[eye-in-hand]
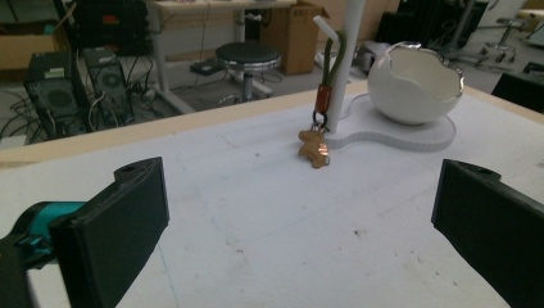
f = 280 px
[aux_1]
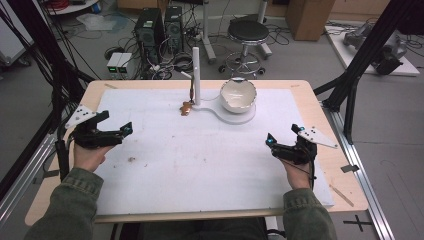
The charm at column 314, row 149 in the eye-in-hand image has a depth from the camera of 36 centimetres.
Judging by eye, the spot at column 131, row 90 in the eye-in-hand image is 185 centimetres from the camera.
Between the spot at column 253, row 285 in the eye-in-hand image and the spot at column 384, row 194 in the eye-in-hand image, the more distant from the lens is the spot at column 384, row 194 in the eye-in-hand image.
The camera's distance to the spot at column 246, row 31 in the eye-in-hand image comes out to 255 centimetres.
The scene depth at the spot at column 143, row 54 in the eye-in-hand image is 239 centimetres.
